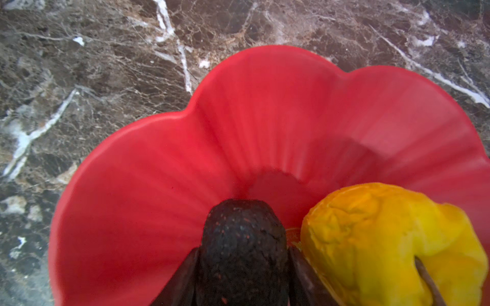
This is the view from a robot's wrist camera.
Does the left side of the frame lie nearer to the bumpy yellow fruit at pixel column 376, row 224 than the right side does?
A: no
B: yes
A

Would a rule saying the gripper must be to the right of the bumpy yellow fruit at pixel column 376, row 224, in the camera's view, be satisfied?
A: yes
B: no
B

